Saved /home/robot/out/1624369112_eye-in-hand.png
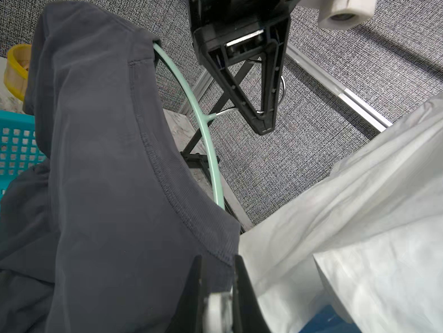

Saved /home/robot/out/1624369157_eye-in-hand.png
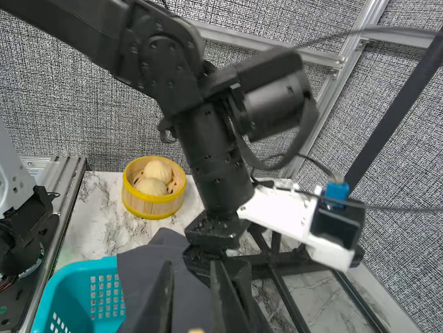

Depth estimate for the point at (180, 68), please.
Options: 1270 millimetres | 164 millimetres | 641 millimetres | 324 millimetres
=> 164 millimetres
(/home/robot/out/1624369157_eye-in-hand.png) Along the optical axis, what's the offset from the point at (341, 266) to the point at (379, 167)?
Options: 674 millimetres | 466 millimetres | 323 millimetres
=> 466 millimetres
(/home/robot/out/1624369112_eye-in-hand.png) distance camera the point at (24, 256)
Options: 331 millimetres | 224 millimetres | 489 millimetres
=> 224 millimetres
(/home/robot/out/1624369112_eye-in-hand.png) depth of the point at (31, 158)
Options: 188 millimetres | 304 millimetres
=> 304 millimetres
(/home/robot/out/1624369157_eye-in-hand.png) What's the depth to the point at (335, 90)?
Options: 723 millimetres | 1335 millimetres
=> 723 millimetres
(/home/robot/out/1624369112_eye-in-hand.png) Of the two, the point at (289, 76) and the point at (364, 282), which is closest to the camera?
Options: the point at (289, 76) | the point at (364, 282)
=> the point at (364, 282)
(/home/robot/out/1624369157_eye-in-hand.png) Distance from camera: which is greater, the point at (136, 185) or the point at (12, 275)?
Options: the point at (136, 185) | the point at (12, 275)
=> the point at (136, 185)
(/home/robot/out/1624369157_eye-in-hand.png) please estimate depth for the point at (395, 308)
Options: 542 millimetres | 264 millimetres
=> 542 millimetres
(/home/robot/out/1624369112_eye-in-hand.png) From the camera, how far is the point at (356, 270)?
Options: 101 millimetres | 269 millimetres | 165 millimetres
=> 165 millimetres
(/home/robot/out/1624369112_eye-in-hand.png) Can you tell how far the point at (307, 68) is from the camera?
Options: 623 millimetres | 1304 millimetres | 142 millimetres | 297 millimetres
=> 623 millimetres
